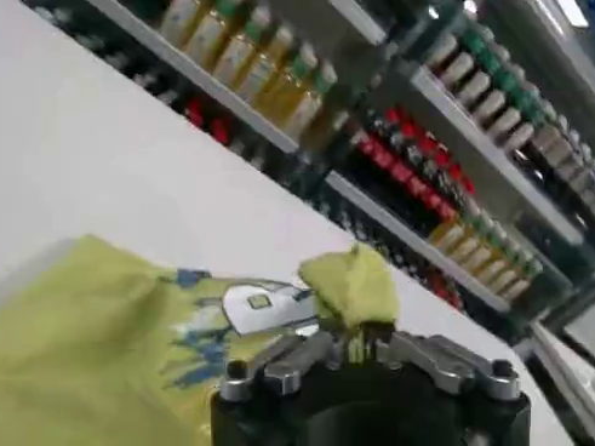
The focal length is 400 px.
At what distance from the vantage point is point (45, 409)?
0.648ft

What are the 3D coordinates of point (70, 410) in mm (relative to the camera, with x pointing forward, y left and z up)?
(203, 110, -91)

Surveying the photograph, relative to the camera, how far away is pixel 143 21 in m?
0.94

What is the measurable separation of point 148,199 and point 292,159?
0.72 meters

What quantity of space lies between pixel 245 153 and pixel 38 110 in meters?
0.86

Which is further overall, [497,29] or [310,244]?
[497,29]

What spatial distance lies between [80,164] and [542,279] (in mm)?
1491

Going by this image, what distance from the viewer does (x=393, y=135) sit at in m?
1.11

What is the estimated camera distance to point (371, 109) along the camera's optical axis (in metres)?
0.95

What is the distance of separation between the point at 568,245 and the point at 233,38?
129.6cm

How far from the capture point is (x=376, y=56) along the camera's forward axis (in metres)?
0.98

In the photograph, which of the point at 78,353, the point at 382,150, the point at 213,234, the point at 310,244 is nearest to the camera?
the point at 78,353

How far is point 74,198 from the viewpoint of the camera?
313 millimetres

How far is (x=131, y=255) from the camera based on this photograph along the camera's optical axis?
0.31m

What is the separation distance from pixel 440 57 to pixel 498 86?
0.679 feet

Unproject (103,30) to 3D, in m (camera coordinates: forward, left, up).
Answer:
(1.116, 0.514, 0.513)

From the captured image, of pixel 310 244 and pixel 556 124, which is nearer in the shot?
pixel 310 244

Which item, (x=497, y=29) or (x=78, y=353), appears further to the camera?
(x=497, y=29)

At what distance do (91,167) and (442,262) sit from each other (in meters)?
1.15

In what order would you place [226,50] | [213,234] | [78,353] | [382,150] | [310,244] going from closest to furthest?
[78,353]
[213,234]
[310,244]
[226,50]
[382,150]

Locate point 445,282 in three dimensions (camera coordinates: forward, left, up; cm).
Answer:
(148.3, -56.7, -22.9)

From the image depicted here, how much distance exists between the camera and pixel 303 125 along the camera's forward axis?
107.2 centimetres

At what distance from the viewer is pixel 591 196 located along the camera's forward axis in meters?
1.25
